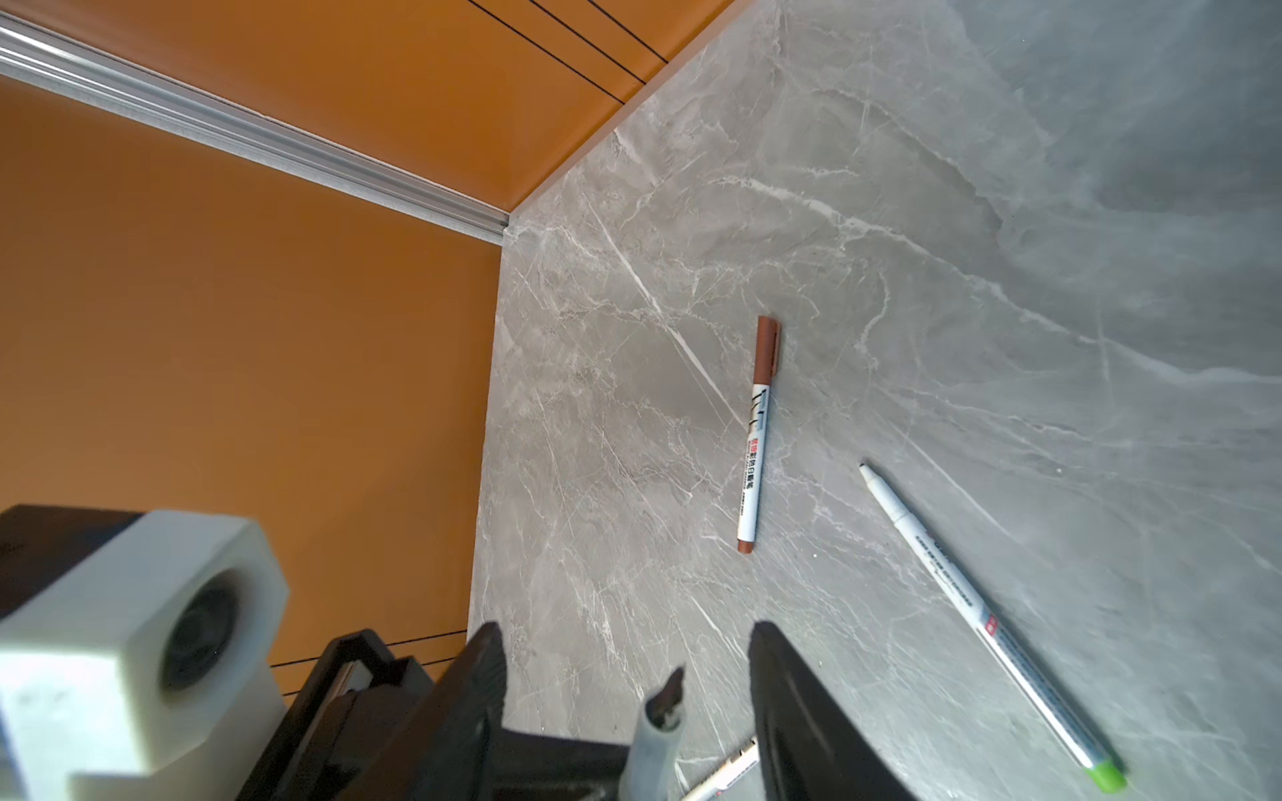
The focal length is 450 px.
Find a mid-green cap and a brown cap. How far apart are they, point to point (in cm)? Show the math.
Mid-green cap: at (1106, 774), depth ≈ 15.5 cm
Brown cap: at (768, 326), depth ≈ 28.6 cm
Gap across the image ≈ 17.9 cm
Depth gap = 28.6 − 15.5 = 13.1 cm
Distance = √(gap across the image² + depth gap²) = √(17.9² + 13.1²) = 22.2 cm
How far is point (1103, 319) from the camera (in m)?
0.175
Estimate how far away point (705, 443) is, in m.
0.328
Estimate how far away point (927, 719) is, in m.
0.204
